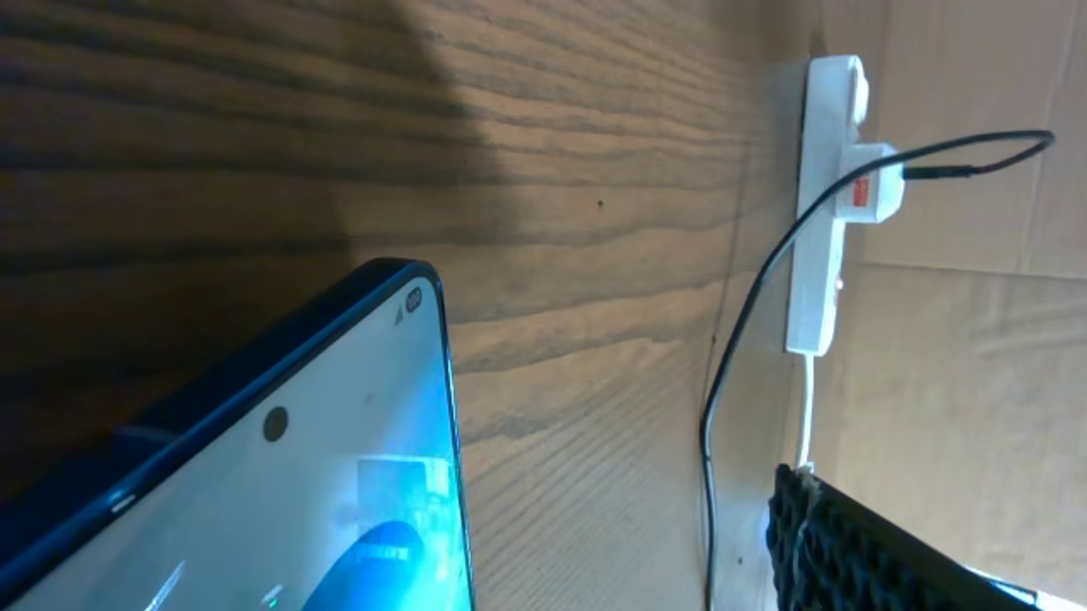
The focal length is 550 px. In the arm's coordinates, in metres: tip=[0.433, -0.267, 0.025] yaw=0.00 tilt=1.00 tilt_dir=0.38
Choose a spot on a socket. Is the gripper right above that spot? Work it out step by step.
Socket: at (829, 202)
Where the gripper would land: (402, 452)
Gap right in the image ≈ 0.342 m
Gap up in the image ≈ 0.066 m
Image right, in the arm's axes = (cos(yaw), sin(yaw)) = (cos(0.00), sin(0.00)) = (1.000, 0.000)
Image up, in the arm's axes = (-sin(yaw), cos(yaw)) = (0.000, 1.000)
Move = gap right * image right + gap up * image up = 0.342 * (1.000, 0.000) + 0.066 * (0.000, 1.000) = (0.342, 0.066) m
Goal = tip + move = (0.433, -0.267) + (0.342, 0.066) = (0.775, -0.201) m
Length of the move = sqrt(0.342^2 + 0.066^2) = 0.348 m
Lined up (within 0.02 m)? 0.348 >= 0.02, so no
